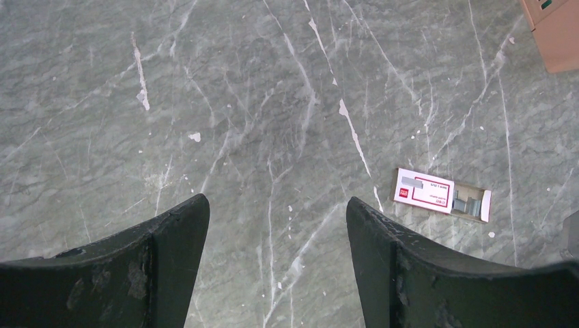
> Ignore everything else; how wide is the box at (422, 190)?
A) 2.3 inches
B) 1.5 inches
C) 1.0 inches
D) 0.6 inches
B) 1.5 inches
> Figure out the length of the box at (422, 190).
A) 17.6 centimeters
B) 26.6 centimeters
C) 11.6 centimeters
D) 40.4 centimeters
C) 11.6 centimeters
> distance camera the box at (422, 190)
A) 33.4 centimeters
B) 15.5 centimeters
A) 33.4 centimeters
